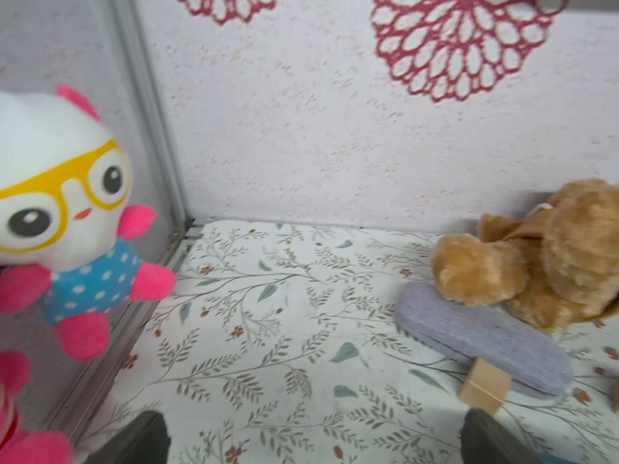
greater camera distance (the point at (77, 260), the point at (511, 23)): point at (511, 23)
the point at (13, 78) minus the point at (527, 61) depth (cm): -8.0
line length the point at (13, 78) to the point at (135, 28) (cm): 14.3
